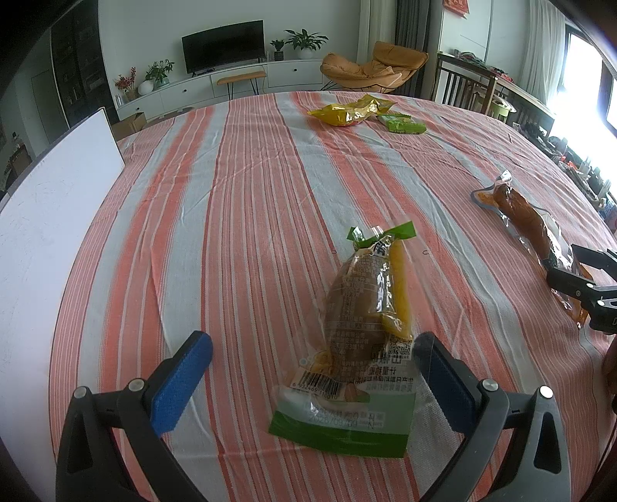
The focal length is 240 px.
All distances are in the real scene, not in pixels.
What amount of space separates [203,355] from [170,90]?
2.802 metres

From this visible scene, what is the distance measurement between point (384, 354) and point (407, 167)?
7.41 inches

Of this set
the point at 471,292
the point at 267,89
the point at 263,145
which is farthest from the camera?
the point at 267,89

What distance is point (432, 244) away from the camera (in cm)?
14.7

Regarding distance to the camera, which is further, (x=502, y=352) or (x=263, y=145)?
(x=263, y=145)

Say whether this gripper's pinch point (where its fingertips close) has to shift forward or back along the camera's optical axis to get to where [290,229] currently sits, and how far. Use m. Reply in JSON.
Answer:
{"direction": "forward", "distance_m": 0.025}

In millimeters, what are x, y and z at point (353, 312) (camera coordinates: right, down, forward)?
(17, 19, 97)

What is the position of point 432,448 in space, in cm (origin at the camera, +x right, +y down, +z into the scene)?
(5.6, 8.4, 7.5)

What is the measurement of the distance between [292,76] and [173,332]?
2.618 m

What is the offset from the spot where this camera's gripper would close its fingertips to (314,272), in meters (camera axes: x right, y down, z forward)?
(0.002, -0.031, 0.005)

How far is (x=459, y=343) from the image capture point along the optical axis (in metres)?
0.106

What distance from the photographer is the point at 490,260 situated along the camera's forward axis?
0.457 ft

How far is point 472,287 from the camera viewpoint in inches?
4.98

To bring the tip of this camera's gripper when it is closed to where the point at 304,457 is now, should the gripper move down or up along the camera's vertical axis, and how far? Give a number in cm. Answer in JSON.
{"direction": "down", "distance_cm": 4.8}

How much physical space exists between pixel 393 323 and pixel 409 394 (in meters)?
0.031

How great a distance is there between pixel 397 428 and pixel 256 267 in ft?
0.370

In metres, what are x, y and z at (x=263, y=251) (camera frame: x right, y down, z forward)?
(-0.029, -0.009, 0.145)

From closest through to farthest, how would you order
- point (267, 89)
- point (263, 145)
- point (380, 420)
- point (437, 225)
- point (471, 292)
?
1. point (380, 420)
2. point (471, 292)
3. point (437, 225)
4. point (263, 145)
5. point (267, 89)

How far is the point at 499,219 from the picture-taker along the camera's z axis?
0.548 ft

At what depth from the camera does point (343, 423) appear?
82 mm

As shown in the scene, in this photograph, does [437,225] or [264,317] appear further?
[437,225]

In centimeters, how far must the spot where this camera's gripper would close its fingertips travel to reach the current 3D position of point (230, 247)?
7.2

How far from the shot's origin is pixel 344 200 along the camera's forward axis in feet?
0.565

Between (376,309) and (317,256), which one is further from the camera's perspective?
(317,256)

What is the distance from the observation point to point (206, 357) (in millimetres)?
99

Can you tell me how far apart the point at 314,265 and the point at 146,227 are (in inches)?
5.68

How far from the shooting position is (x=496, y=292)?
0.404ft
